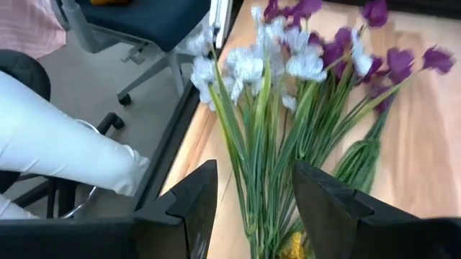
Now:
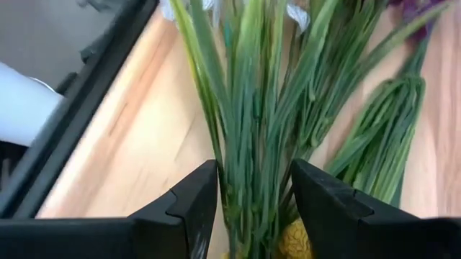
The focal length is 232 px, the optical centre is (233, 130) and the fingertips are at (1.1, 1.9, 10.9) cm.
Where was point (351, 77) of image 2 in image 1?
[329, 139]
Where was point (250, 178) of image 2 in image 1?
[261, 207]
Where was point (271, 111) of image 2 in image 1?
[272, 165]
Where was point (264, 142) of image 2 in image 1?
[268, 186]
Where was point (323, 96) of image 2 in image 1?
[310, 153]
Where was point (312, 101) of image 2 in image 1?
[302, 157]
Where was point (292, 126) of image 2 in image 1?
[287, 172]
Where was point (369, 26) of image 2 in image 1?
[341, 102]
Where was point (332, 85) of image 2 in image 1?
[315, 146]
